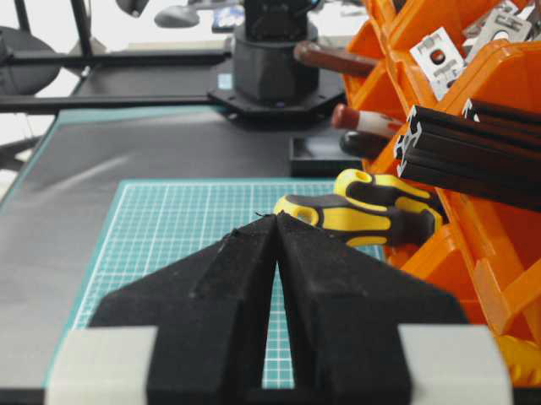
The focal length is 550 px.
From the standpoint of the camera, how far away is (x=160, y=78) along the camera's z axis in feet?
2.640

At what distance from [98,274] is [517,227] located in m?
0.371

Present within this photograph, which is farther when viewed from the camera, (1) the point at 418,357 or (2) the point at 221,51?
(2) the point at 221,51

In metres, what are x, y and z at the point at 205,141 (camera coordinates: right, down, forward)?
(-0.073, -0.083, 0.656)

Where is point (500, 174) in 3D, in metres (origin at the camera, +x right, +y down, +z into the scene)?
(0.077, -0.012, 0.181)

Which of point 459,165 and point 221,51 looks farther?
point 221,51

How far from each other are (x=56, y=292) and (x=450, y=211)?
0.377 m

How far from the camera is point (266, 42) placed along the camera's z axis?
65.0 cm

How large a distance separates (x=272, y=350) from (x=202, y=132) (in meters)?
0.330

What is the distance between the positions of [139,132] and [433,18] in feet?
1.487

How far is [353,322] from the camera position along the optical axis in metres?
0.072

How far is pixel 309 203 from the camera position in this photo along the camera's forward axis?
0.286m

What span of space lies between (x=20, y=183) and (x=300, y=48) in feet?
1.123

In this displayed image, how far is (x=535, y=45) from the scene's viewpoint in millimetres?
202

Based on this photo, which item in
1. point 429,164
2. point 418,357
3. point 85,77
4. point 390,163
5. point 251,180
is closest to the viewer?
point 418,357

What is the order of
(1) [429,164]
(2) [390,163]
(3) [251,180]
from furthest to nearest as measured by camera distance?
(3) [251,180]
(2) [390,163]
(1) [429,164]

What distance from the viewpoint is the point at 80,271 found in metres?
0.493

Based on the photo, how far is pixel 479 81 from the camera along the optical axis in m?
0.208

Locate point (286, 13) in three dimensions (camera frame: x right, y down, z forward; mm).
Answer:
(22, -224, 622)

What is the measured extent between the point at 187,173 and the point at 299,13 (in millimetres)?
223

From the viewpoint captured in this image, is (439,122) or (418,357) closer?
(418,357)

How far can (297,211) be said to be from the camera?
0.924 feet

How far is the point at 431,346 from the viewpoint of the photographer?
0.221 ft
